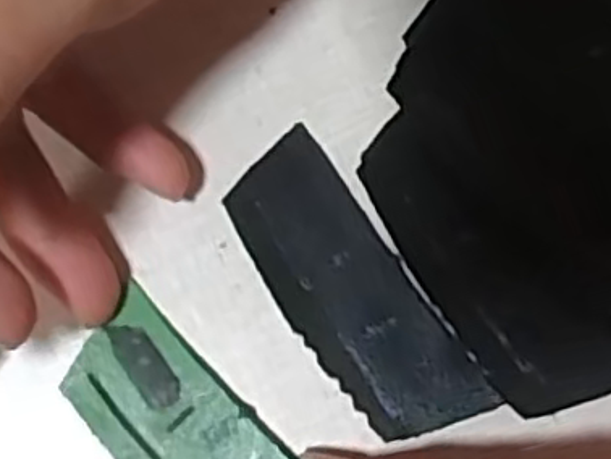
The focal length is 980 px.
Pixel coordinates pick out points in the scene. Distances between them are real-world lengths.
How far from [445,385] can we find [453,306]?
1.7 centimetres

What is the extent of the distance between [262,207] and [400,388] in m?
0.050

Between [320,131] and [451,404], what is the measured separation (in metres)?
0.068

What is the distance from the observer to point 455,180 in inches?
8.67

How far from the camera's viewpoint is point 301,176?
22.5 cm

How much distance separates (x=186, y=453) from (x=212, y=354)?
2.2 cm

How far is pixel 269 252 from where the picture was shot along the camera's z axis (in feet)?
0.727

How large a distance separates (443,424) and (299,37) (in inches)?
3.75

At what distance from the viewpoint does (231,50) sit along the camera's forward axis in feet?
0.762

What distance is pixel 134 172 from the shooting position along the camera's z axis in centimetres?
21.3

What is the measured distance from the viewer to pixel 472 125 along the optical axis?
8.63 inches

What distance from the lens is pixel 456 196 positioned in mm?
220

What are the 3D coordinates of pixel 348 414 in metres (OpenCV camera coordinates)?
(0.009, 0.040, 0.218)

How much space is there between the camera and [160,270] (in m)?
0.222

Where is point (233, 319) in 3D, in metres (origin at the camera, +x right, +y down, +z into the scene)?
(-0.016, 0.020, 0.222)

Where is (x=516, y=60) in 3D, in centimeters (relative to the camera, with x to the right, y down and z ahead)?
(4.7, -3.8, 22.0)

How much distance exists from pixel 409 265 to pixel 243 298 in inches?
1.50

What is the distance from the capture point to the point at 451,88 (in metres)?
0.221
